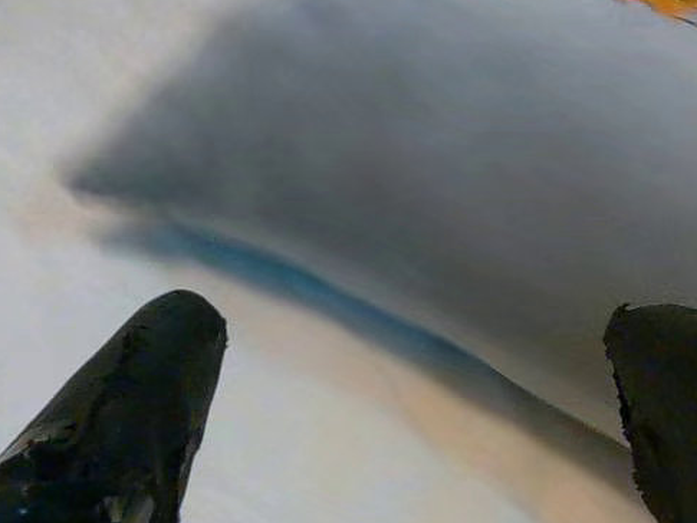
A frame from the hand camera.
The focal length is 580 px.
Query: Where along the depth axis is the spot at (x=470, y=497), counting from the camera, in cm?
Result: 23.7
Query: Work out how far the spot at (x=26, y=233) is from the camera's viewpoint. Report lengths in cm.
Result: 30.9
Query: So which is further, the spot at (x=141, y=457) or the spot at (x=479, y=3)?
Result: spot at (x=479, y=3)
